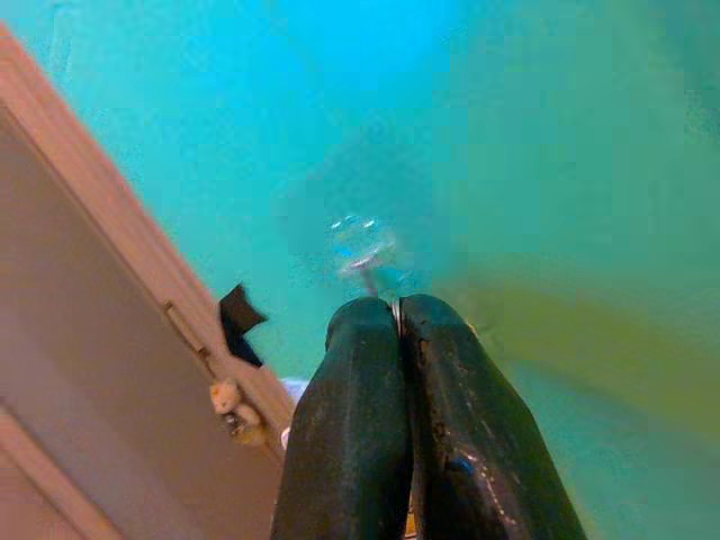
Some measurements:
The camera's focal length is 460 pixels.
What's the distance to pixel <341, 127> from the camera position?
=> 0.110 m
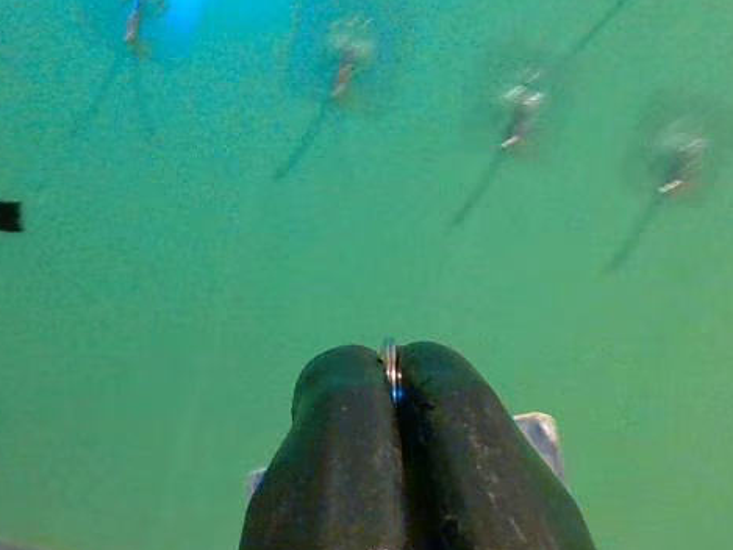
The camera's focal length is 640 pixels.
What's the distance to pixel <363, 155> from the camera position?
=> 0.322 m
